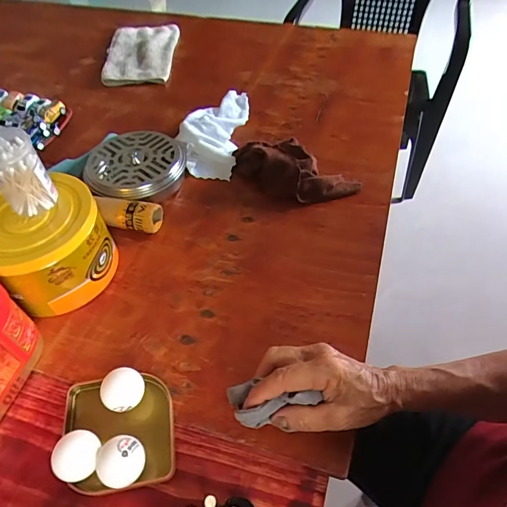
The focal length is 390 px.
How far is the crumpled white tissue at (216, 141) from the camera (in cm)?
63.4
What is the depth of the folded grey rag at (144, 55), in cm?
84.4
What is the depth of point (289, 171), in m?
0.526
